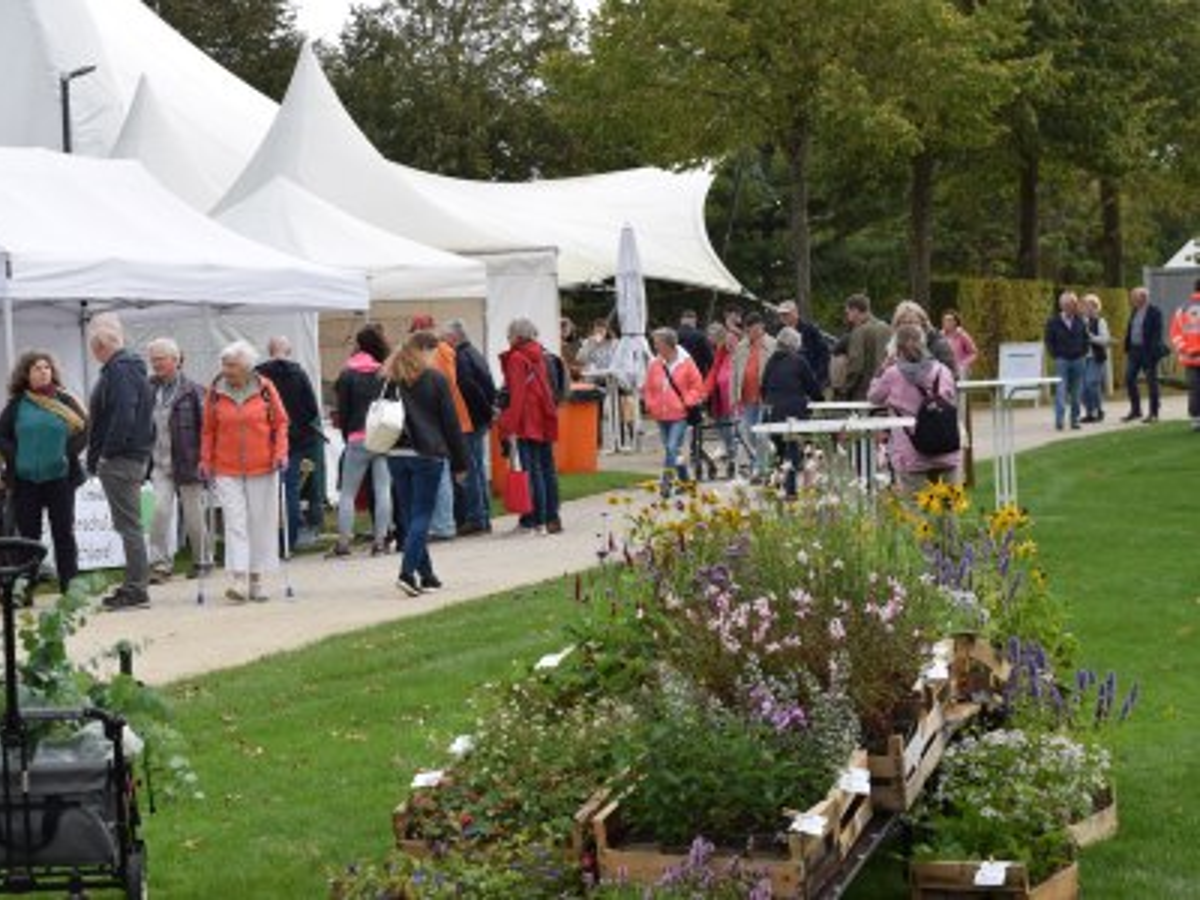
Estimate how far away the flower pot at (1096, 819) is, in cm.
847.7
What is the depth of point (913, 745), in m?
7.535
